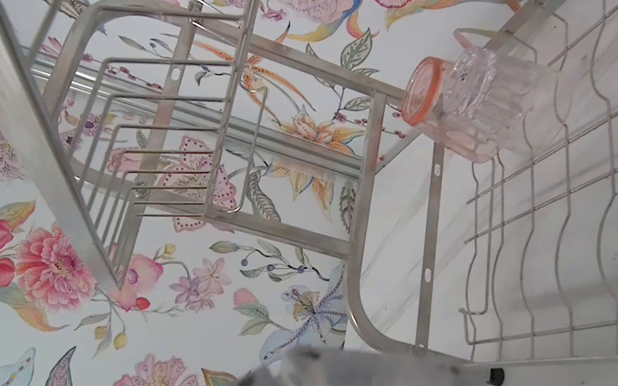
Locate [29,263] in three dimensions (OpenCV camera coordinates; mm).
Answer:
(-435, 106, 746)

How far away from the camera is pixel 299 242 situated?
1.256ft

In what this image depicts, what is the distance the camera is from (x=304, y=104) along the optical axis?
80.8 centimetres

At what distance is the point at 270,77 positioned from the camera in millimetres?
761

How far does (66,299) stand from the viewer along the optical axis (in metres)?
0.75

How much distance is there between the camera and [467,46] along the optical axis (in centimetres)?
60.0

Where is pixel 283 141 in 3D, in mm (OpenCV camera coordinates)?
(-48, -89, 898)

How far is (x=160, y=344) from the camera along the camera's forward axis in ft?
2.50

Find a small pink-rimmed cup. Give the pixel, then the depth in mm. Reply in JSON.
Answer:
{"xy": [475, 109], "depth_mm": 338}

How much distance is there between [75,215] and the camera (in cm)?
18.5

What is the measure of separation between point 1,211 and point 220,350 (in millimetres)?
400

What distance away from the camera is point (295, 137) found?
0.90 meters

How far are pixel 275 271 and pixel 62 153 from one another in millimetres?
727
